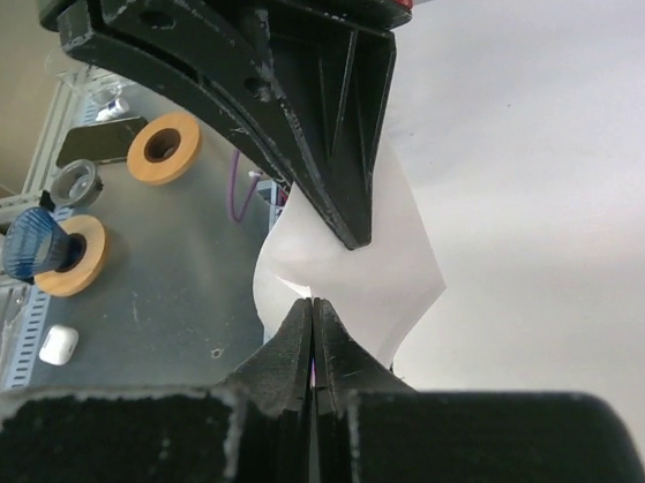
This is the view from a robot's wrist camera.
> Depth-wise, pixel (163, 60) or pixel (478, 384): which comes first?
Of pixel (163, 60) and pixel (478, 384), the shallower in depth is pixel (163, 60).
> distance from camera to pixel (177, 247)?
The estimated depth of pixel (177, 247) from the camera is 600 mm.
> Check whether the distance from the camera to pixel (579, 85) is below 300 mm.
no
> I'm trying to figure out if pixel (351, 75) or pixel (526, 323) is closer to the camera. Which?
For pixel (351, 75) versus pixel (526, 323), closer to the camera is pixel (351, 75).
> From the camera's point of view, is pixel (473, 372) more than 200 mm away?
yes
